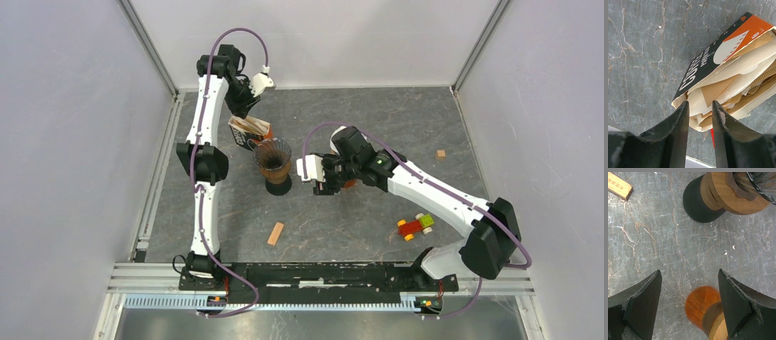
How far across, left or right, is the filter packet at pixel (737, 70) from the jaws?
right by 4 centimetres
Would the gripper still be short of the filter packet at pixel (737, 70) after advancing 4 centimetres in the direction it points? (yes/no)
no
